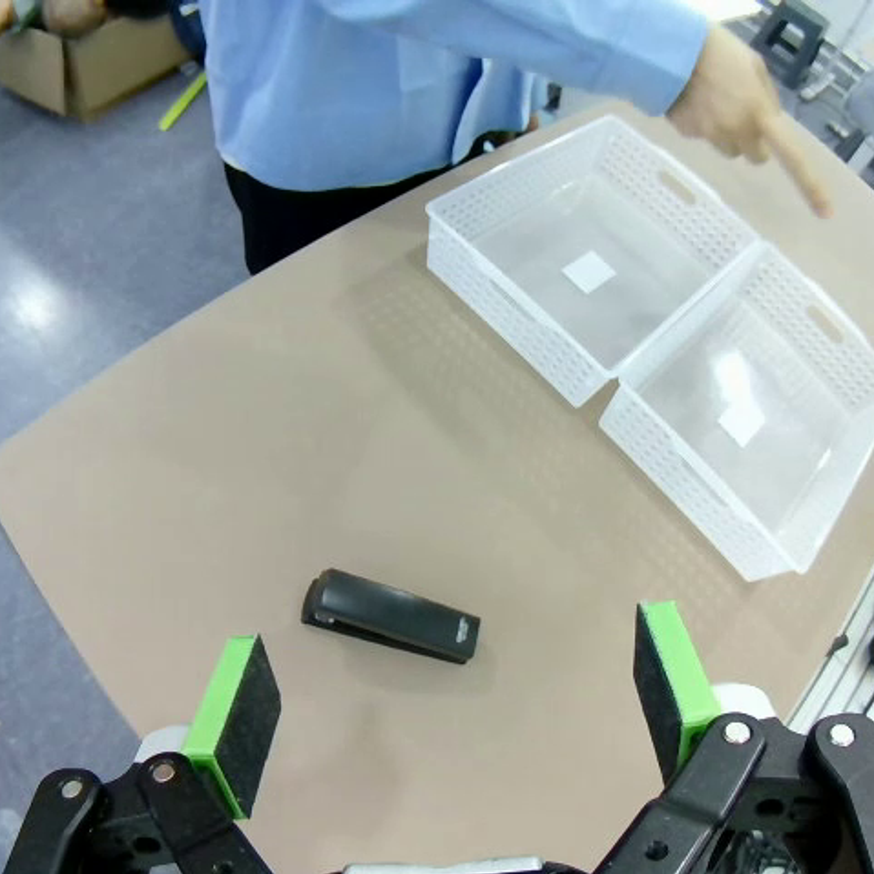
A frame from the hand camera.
the stapler at 391,619 estimated length	117 millimetres
